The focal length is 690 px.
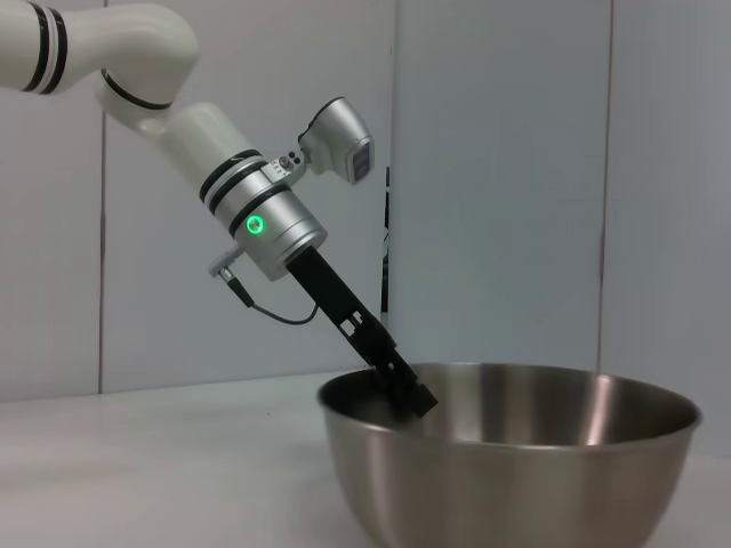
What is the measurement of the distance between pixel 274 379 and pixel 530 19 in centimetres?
54.6

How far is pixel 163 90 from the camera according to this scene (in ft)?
1.658

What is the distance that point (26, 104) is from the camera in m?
0.745

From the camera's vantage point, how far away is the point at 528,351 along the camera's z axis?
802 mm

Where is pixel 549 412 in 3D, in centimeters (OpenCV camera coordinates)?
(12.0, 9.3, 47.3)

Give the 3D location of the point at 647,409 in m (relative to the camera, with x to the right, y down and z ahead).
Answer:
(0.167, 0.082, 0.426)

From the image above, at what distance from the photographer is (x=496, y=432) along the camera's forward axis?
0.484 metres

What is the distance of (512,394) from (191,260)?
501mm

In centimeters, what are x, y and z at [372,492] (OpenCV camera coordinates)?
(0.0, 11.0, 35.3)

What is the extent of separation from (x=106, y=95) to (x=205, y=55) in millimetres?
360

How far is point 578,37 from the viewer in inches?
28.72

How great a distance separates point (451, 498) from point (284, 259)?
0.746 feet

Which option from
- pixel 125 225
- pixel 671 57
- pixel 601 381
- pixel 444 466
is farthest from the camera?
pixel 125 225

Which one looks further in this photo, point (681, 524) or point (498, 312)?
point (498, 312)

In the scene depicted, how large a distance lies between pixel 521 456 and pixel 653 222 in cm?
42.6

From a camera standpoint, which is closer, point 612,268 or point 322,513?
point 322,513

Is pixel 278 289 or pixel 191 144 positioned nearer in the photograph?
pixel 191 144

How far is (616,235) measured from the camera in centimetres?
69.7

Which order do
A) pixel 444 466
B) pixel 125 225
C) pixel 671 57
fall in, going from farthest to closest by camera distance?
1. pixel 125 225
2. pixel 671 57
3. pixel 444 466

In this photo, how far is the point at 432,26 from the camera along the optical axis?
36.48 inches

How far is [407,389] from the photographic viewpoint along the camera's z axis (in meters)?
0.472

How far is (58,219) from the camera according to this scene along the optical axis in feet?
2.532

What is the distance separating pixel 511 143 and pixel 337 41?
30.2 cm
